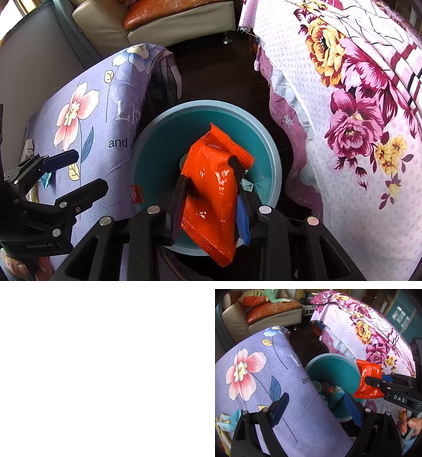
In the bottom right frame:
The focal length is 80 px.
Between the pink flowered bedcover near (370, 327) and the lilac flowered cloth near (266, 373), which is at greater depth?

pink flowered bedcover

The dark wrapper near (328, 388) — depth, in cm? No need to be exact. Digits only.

41

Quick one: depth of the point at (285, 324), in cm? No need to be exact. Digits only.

76

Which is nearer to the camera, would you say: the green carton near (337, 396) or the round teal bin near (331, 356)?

round teal bin

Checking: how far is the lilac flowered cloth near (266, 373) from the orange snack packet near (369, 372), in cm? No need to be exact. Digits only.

24

